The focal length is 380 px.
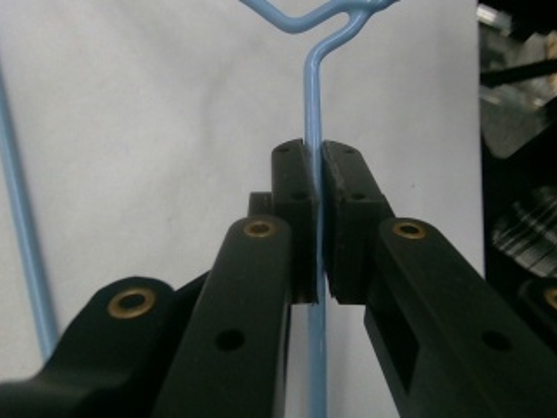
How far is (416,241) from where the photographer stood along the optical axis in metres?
0.07

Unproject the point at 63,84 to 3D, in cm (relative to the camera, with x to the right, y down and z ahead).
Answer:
(-8.1, -4.7, 14.4)

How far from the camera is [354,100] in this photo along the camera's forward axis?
7.07 inches

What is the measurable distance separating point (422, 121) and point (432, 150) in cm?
1.7

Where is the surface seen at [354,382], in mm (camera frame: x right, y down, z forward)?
(25, 58, 124)

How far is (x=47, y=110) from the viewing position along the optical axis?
0.14 m

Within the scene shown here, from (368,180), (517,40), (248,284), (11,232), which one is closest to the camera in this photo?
(248,284)

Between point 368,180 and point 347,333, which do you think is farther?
point 347,333

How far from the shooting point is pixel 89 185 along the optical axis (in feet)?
0.43

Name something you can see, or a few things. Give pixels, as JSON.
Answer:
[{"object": "thin wire", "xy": [317, 131]}]

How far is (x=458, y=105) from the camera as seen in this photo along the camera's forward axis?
19.8 centimetres

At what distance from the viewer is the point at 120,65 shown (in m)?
0.15

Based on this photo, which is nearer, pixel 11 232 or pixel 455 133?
pixel 11 232

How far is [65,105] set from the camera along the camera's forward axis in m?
0.14

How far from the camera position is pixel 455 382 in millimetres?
44

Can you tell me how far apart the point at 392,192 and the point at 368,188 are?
87 mm

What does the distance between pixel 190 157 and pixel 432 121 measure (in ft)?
0.40

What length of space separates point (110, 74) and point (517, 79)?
5.359 ft
